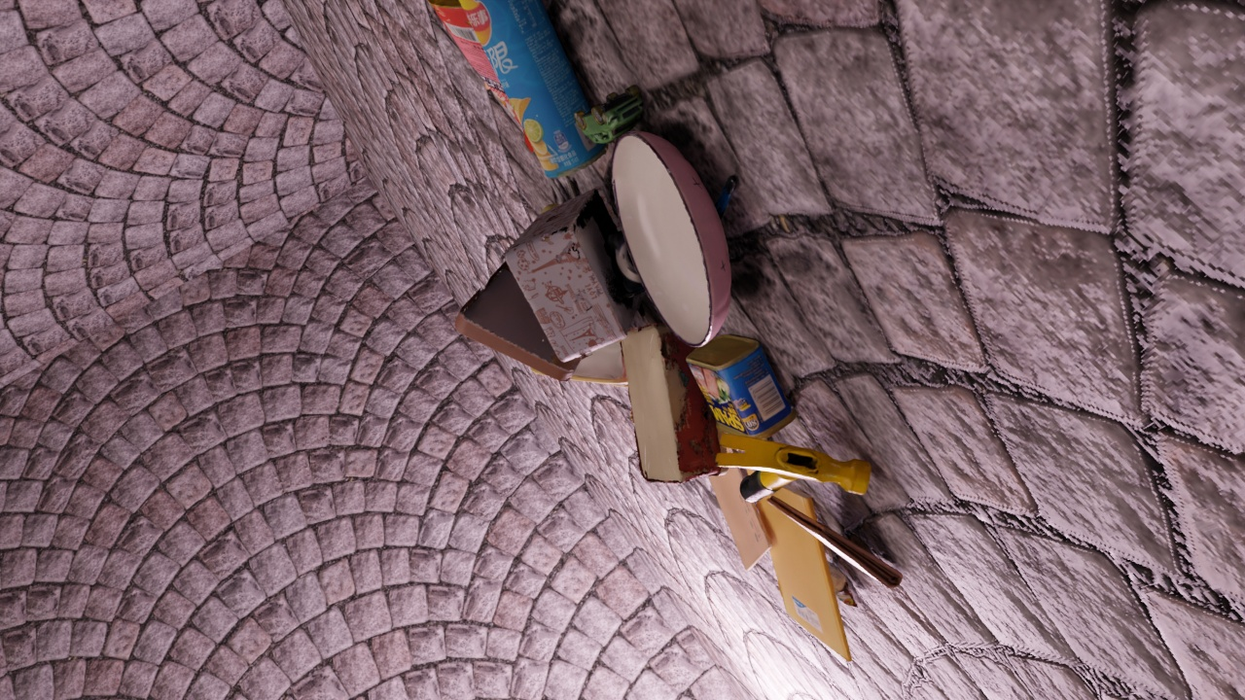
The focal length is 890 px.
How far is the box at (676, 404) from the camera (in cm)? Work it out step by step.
Opposite edges: (660, 326), (684, 481)
Physical size across the view ≈ 16.6 cm
Apparent size = √((684 − 660)² + (481 − 326)²) = 157 px
Distance = focal length × physical size / apparent size = 890 × 16.6 / 157 = 94.1 cm
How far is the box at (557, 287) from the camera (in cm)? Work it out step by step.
Opposite edges: (455, 324), (649, 324)
Physical size across the view ≈ 20.6 cm
Apparent size = 649 − 455 = 194 px
Distance = focal length × physical size / apparent size = 890 × 20.6 / 194 = 94.5 cm
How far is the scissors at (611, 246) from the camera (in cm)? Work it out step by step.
Opposite edges: (550, 203), (646, 320)
Physical size across the view ≈ 19.2 cm
Apparent size = √((646 − 550)² + (320 − 203)²) = 151 px
Distance = focal length × physical size / apparent size = 890 × 19.2 / 151 = 113.2 cm
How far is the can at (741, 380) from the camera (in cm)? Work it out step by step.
Opposite edges: (716, 336), (767, 438)
Physical size across the view ≈ 11.0 cm
Apparent size = √((767 − 716)² + (438 − 336)²) = 114 px
Distance = focal length × physical size / apparent size = 890 × 11.0 / 114 = 85.9 cm
